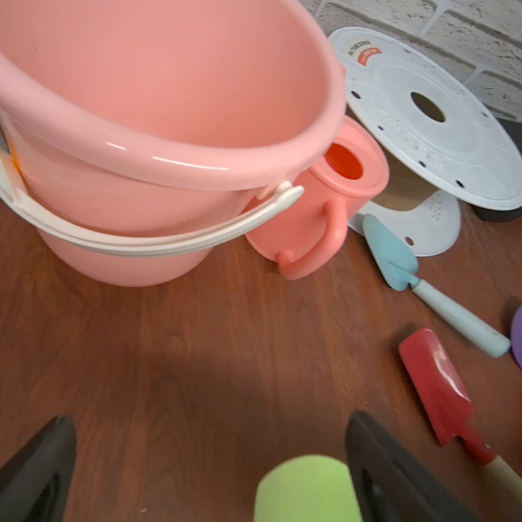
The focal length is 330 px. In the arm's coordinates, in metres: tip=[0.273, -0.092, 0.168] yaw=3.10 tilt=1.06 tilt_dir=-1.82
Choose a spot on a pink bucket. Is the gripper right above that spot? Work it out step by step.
Pink bucket: pixel (156, 72)
Where the gripper would land: (131, 444)
Error right in the picture ~ -0.025 m, after correcting for the viewing angle (in raw pixels, the point is right of the landing spot)
Error up in the picture ~ 0.260 m
Picture right, in the arm's axes = (cos(yaw), sin(yaw)) = (cos(3.10), sin(3.10)) = (-0.999, 0.042)
Picture up, in the arm's axes = (-sin(yaw), cos(yaw)) = (-0.042, -0.999)
Move = error right * picture right + error up * picture up = -0.025 * (-0.999, 0.042) + 0.260 * (-0.042, -0.999) = (0.014, -0.261) m
New position = tip + move = (0.273, -0.092) + (0.014, -0.261) = (0.287, -0.353) m
Distance to move = sqrt(0.014**2 + (-0.261)**2) = 0.261 m
Lined up (within 0.02 m)? 0.261 >= 0.02, so no
